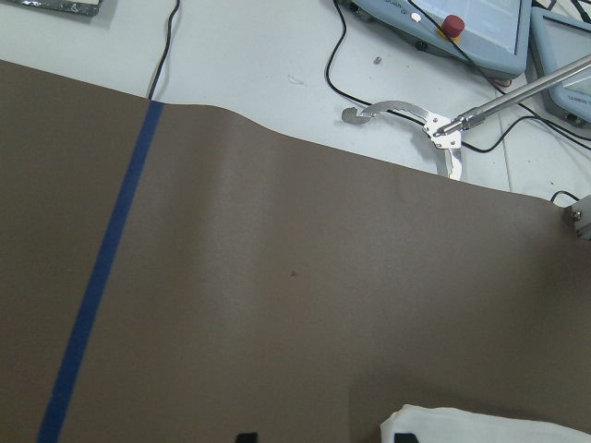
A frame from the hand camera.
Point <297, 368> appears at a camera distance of twenty-seven centimetres.
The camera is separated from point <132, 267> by twenty-seven centimetres.
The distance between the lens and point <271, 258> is thirty centimetres.
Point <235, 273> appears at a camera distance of twenty-eight centimetres.
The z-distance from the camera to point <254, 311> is twenty-eight centimetres.
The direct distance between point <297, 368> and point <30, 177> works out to twenty-one centimetres.
